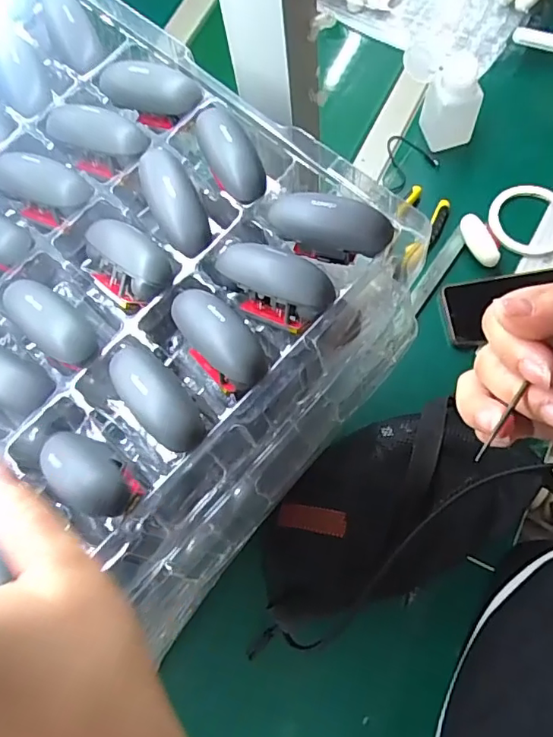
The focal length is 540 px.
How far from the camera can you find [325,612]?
472 millimetres

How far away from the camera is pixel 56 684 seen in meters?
0.151

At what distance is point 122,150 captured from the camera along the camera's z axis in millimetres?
299

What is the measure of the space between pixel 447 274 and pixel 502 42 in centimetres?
35.1

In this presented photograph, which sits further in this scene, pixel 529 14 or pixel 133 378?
pixel 529 14

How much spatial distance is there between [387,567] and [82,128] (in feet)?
1.367

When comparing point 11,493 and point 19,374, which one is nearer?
point 11,493

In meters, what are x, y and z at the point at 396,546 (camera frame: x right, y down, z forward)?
(0.109, 0.161, 0.488)

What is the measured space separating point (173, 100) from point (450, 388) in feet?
1.381

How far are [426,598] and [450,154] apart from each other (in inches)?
21.03

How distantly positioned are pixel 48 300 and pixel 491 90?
0.686 meters

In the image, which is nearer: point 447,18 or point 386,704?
point 386,704

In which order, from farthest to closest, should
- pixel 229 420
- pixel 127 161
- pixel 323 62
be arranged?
pixel 323 62
pixel 127 161
pixel 229 420

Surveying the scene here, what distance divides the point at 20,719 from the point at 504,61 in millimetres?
843

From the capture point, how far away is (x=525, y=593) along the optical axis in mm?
417

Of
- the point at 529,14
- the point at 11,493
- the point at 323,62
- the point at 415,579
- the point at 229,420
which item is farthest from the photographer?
the point at 323,62

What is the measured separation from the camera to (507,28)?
726 mm

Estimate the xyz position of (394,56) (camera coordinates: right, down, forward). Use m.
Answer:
(0.164, -0.433, 0.750)

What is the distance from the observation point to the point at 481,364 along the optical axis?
245mm

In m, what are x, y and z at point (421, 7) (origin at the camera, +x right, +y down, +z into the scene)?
(0.200, -0.495, 0.742)

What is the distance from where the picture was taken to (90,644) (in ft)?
0.534

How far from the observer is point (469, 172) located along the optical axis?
679 millimetres

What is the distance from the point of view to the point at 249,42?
1.001 feet
